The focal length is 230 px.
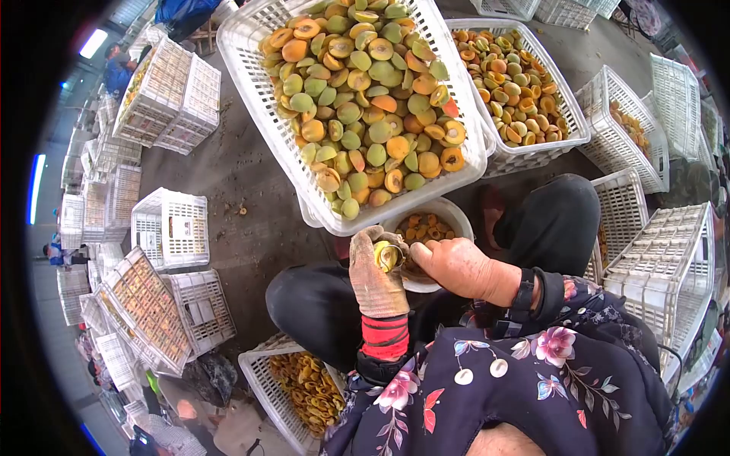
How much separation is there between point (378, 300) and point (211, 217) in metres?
1.045

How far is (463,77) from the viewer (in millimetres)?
323

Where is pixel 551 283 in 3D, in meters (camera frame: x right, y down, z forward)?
(0.229, 0.067, 0.261)

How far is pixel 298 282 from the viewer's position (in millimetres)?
371

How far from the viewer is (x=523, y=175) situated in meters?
0.769

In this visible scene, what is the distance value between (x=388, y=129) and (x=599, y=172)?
103.7 centimetres

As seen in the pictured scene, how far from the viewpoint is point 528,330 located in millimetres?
270

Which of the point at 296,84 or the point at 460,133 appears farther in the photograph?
the point at 460,133

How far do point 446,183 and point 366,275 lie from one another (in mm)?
267

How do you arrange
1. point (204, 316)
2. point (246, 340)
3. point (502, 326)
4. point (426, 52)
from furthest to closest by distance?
point (246, 340)
point (204, 316)
point (426, 52)
point (502, 326)

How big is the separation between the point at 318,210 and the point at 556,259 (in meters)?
0.445

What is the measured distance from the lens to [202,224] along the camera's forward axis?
880mm

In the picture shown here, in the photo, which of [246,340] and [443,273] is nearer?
[443,273]

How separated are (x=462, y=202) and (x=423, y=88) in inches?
18.62

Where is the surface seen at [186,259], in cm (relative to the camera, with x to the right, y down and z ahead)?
(-88.3, 10.4, 74.0)

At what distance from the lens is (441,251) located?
1.049 ft

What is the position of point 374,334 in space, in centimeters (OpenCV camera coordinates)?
(-1.7, 13.7, 30.5)

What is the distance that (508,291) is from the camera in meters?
0.286

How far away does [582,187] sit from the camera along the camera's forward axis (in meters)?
0.283

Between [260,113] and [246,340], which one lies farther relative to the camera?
[246,340]

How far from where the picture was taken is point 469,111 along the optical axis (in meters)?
0.370

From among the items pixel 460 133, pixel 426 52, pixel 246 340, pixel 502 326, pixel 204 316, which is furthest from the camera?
pixel 246 340

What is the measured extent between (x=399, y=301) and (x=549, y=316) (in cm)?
22.2
